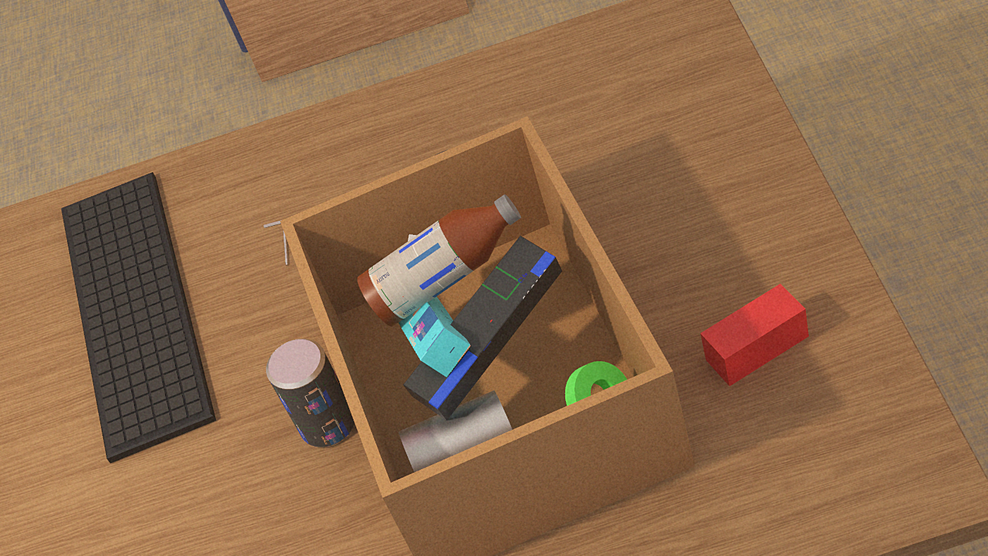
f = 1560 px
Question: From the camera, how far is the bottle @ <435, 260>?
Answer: 1.61 meters.

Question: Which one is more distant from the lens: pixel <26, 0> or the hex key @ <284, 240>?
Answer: Pixel <26, 0>.

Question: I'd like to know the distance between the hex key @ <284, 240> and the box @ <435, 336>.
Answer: 0.44 meters.

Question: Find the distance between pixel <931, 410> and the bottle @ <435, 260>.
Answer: 0.53 meters.

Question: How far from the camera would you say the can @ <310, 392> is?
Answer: 1.65 meters.

